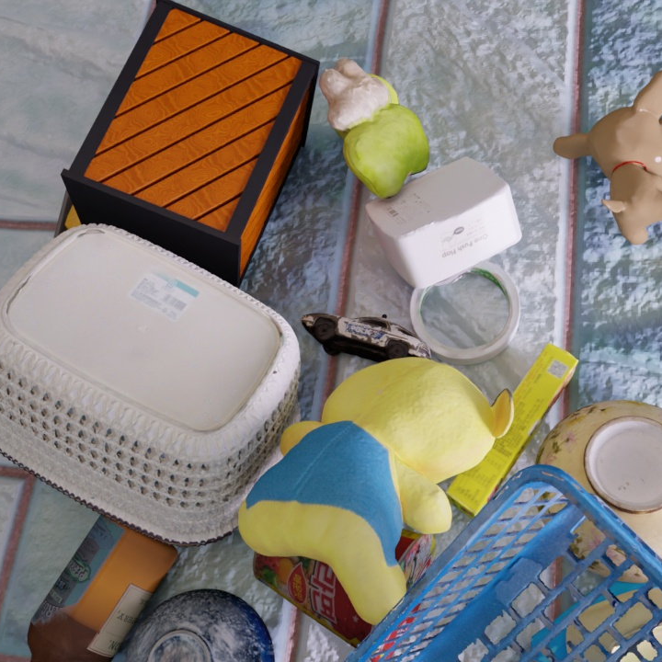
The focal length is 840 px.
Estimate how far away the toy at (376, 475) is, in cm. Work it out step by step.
Edges: (508, 390), (363, 620)
Physical size ≈ 19.3 cm
Size in the image = √((508 − 363)² + (620 − 390)²) = 272 px
Depth = focal length × physical size ÷ size in the image = 840 × 19.3 ÷ 272 = 59.6 cm
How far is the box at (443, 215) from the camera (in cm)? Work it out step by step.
Edges: (384, 252), (510, 189)
Physical size ≈ 12.0 cm
Size in the image = √((510 − 384)² + (252 − 189)²) = 141 px
Depth = focal length × physical size ÷ size in the image = 840 × 12.0 ÷ 141 = 71.5 cm
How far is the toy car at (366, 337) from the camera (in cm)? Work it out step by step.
Edges: (311, 335), (425, 342)
Physical size ≈ 9.5 cm
Size in the image = √((425 − 311)² + (342 − 335)²) = 114 px
Depth = focal length × physical size ÷ size in the image = 840 × 9.5 ÷ 114 = 70.0 cm
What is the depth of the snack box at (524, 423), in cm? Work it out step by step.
Edges: (566, 350), (459, 508)
Physical size ≈ 15.1 cm
Size in the image = √((566 − 459)² + (508 − 350)²) = 191 px
Depth = focal length × physical size ÷ size in the image = 840 × 15.1 ÷ 191 = 66.4 cm
